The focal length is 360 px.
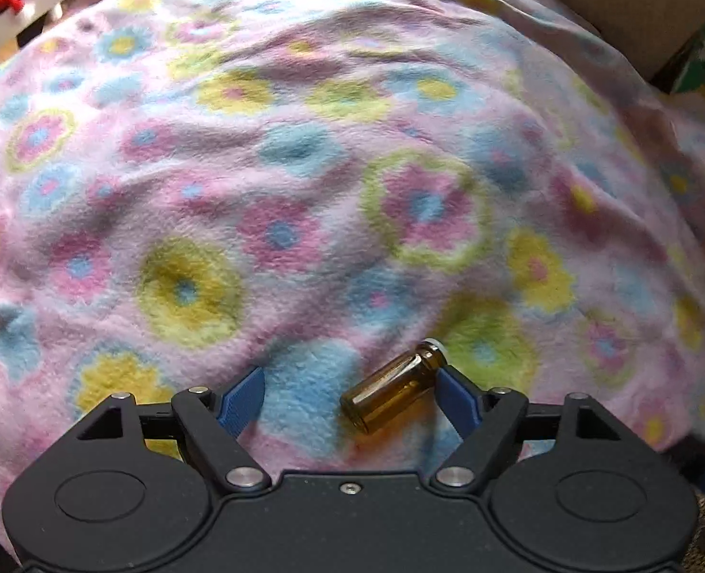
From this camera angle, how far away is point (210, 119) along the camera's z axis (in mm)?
191

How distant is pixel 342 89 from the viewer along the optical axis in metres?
0.22

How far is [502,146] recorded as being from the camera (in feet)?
0.66

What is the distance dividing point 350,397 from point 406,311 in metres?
0.05

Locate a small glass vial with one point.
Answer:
(389, 392)

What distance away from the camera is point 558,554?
0.124ft

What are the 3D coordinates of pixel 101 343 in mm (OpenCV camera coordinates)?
(-118, 27, 136)

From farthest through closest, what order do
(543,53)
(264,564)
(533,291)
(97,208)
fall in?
(543,53) > (533,291) > (97,208) > (264,564)

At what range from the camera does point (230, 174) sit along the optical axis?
0.591 feet

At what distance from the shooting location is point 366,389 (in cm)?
13.3

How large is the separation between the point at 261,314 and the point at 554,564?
145mm

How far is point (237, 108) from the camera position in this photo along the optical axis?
0.663ft

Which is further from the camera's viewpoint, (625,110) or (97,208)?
(625,110)

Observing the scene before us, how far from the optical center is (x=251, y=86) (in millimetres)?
212

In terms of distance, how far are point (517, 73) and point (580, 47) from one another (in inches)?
7.55

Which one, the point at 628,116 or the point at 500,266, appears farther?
the point at 628,116

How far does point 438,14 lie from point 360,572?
0.39 m

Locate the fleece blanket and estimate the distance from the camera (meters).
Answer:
(300, 168), 0.185 meters

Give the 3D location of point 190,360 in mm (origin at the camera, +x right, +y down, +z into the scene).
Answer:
(-71, 32, 144)
